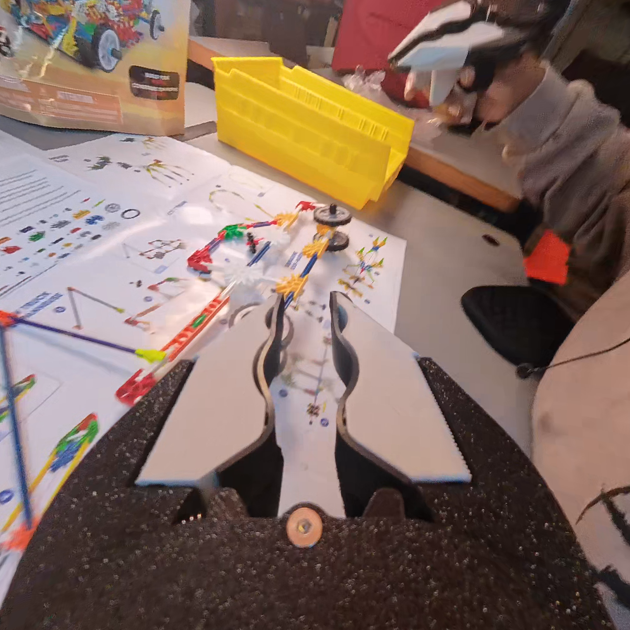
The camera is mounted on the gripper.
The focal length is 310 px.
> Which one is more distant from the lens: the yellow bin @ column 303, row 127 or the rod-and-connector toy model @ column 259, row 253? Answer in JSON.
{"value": "yellow bin"}
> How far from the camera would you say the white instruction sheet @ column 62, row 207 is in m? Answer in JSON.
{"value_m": 0.304}
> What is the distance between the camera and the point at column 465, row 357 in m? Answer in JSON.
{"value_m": 0.338}
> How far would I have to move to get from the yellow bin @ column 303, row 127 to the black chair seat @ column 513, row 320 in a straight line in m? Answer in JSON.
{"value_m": 0.383}
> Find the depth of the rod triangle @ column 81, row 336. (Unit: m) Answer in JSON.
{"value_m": 0.218}
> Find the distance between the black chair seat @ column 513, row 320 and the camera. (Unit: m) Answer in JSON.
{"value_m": 0.382}
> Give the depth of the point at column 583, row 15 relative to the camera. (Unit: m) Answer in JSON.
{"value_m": 4.329}
